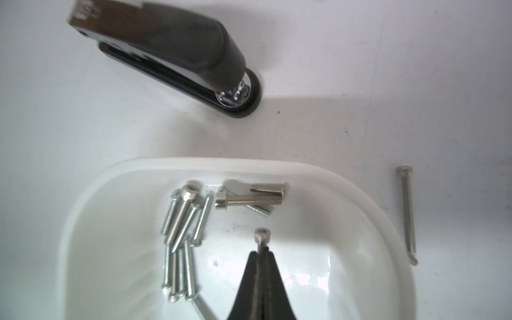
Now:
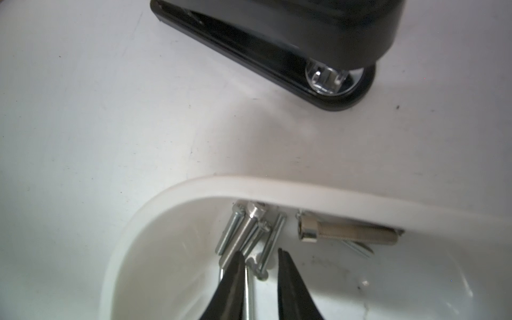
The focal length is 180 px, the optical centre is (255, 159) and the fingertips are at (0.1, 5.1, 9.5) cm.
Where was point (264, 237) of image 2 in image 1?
[197, 215]
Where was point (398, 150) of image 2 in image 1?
[281, 140]
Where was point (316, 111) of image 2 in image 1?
[228, 119]
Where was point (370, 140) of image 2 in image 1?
[264, 135]
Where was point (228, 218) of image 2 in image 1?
[169, 204]
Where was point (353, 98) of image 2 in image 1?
[248, 107]
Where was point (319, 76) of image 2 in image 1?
[224, 95]
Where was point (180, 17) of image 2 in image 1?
[123, 55]
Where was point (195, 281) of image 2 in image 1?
[144, 255]
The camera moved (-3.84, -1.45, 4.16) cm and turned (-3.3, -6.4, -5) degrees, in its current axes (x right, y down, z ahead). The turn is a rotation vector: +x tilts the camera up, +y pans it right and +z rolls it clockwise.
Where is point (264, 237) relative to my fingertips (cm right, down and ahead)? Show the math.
In image 1: (197, 215)
Lens distortion: small
Without the rotation = (197, 215) rotated by (3.3, 6.4, 5) degrees = (215, 198)
Shift in x = 215 - 264 = -49 px
Pixels from centre = 215 - 255 = -40 px
Depth = (focal length * move right - pixels from centre * move ahead) / shift = (180 * (-3.84) - (-40) * 4.16) / (-49) = (-691.2 - (-166.4)) / (-49) = -524.8 / (-49) = 10.7 cm
Right of the camera: about 0.5 cm
Down from the camera: about 4.4 cm
Offset = (right, down, depth) - fingertips = (0.5, 4.4, 10.7) - (0.1, 5.1, 9.5) = (0.4, -0.7, 1.2) cm
Between the fingers? maybe
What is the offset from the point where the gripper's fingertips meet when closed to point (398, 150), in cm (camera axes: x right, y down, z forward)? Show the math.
In image 1: (281, 140)
Lens distortion: small
Without the rotation = (281, 140) rotated by (3.3, 6.4, 5) degrees = (304, 132)
Shift in x = 304 - 398 = -94 px
Pixels from centre = 304 - 255 = 49 px
Depth = (focal length * move right - pixels from centre * move ahead) / shift = (180 * (-3.84) - 49 * 4.16) / (-94) = (-691.2 - 203.84) / (-94) = -895.04 / (-94) = 9.5 cm
Right of the camera = (x - centre x) * depth / focal length = (398 - 255) * 9.5 / 180 = 7.5 cm
Down from the camera = (y - centre y) * depth / focal length = (150 - 159) * 9.5 / 180 = -0.5 cm
Offset = (right, down, depth) - fingertips = (7.5, -0.5, 9.5) - (0.1, 5.1, 9.5) = (7.4, -5.6, 0.0) cm
Between the fingers? no
